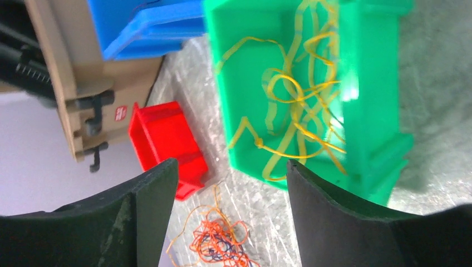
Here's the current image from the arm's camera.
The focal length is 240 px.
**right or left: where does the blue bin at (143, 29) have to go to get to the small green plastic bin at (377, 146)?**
right

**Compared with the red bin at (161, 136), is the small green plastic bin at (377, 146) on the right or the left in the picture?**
right

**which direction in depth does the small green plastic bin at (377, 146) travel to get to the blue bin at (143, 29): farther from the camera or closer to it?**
farther

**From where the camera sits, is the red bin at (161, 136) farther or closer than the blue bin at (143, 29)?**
farther

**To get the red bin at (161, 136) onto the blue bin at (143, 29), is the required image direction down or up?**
up

